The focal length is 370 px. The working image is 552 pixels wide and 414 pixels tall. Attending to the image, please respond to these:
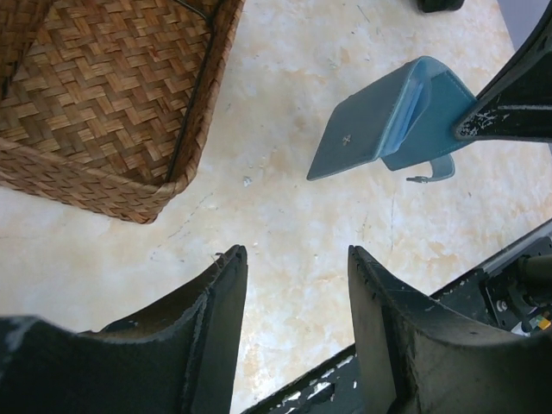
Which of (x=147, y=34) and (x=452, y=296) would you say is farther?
(x=452, y=296)

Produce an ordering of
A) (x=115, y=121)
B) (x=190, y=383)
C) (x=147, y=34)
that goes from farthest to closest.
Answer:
(x=147, y=34) → (x=115, y=121) → (x=190, y=383)

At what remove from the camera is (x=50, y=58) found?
25.5 cm

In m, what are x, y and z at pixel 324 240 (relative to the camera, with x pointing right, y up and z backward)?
(0.045, -0.030, -0.339)

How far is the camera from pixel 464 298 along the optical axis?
1.369 feet

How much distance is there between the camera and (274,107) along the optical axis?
34.1cm

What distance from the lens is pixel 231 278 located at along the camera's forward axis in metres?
0.114

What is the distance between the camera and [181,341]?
6.9 centimetres

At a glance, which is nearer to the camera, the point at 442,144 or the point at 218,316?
the point at 218,316

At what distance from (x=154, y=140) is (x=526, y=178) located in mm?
550

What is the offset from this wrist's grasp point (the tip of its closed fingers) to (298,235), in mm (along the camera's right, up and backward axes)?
(12, -5, -177)

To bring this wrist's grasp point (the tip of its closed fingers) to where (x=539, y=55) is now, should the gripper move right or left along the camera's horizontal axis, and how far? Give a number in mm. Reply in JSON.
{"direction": "right", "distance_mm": 140}

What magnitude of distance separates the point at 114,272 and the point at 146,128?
0.342ft

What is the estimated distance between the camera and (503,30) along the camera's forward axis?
2.030 ft

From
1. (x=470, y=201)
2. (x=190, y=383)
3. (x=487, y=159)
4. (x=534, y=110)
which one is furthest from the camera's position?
(x=487, y=159)

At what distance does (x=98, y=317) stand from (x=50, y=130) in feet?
0.407

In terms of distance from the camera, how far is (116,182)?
0.188m

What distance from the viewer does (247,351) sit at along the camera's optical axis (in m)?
0.282

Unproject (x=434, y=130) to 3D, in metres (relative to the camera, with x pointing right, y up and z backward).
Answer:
(0.115, 0.056, -0.265)

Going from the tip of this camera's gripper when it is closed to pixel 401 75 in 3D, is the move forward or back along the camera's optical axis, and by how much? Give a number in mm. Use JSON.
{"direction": "forward", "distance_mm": 86}

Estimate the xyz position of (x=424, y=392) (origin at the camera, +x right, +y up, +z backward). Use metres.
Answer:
(0.024, -0.029, -0.057)

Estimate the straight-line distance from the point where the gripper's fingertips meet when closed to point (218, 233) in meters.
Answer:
0.150

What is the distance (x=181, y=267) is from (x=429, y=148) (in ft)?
0.667

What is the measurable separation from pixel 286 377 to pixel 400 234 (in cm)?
18.9

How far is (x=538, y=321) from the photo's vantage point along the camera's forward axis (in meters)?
0.473

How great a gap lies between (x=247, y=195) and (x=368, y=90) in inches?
4.93

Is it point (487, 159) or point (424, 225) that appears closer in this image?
point (424, 225)
